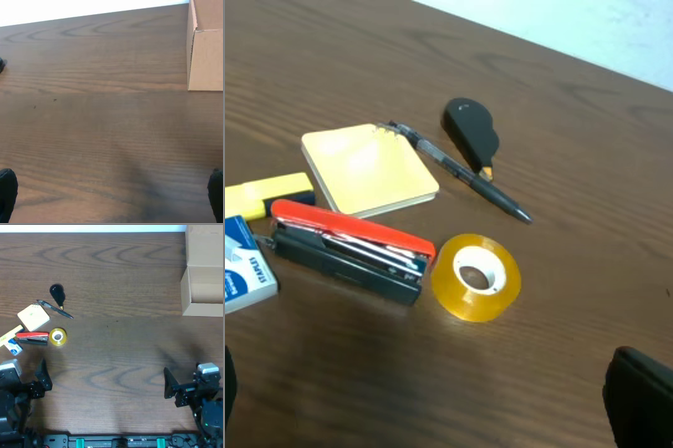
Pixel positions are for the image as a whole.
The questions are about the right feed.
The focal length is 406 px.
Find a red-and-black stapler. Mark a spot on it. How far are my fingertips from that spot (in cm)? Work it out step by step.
Where the fingertips would meet: at (413, 367), depth ≈ 9.5 cm
Red-and-black stapler: at (352, 253), depth ≈ 24.1 cm
Forward = object depth - fingertip depth = 24.1 - 9.5 = 14.6 cm
Right of the fingertips ≈ -3.8 cm
Down from the fingertips ≈ -1.6 cm
Straight-line distance = √(forward² + right² + down²) = √(14.6² + (-3.8)² + (-1.6)²) = 15.2 cm
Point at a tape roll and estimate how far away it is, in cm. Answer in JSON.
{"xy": [475, 276], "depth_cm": 27.1}
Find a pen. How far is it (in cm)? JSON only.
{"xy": [465, 175], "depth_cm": 33.0}
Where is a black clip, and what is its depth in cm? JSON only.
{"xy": [470, 127], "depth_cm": 35.6}
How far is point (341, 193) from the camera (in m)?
0.28
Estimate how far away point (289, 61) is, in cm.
37.6
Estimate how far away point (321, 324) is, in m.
0.23
